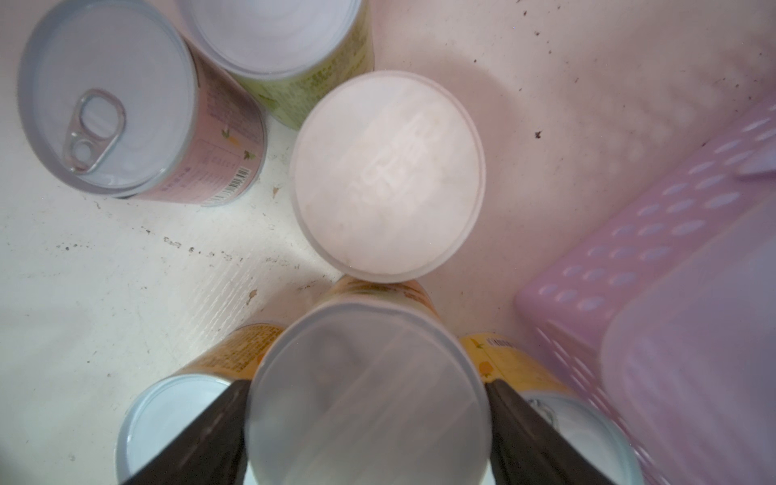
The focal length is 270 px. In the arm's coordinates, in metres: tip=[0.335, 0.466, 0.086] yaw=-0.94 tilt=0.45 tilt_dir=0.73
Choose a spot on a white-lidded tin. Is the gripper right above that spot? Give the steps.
White-lidded tin: pixel (141, 123)
Where the gripper would land: (376, 396)
Error right in the picture ≈ -0.098 m
Error up in the picture ≈ 0.094 m
Picture right, in the arm's axes = (cos(yaw), sin(yaw)) = (cos(-0.94), sin(-0.94)) = (0.590, -0.808)
Picture up, in the arm's axes = (-sin(yaw), cos(yaw)) = (0.808, 0.590)
Move = error right × picture right + error up × picture up = -0.098 × (0.590, -0.808) + 0.094 × (0.808, 0.590) = (0.018, 0.135) m
Goal = tip + move = (0.335, 0.466) + (0.018, 0.135) = (0.353, 0.601) m
Length of the move = √(0.018² + 0.135²) = 0.136 m
Lined up (within 0.02 m)? 0.136 ≥ 0.02, so no
